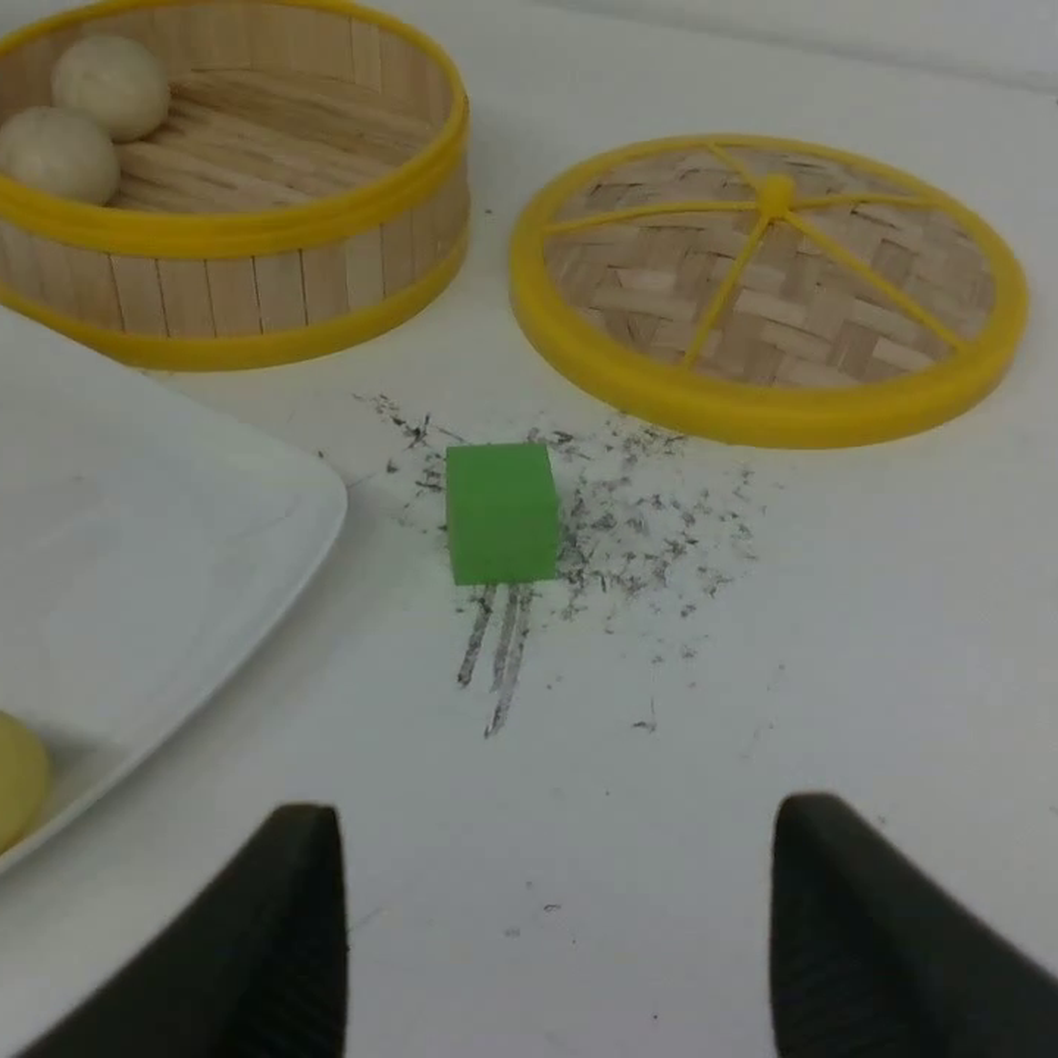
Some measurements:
- Which is closer to the camera if you compare the basket near (x=274, y=244) and the cube?
- The cube
- Find the true width of the cube.
- 3.6 centimeters
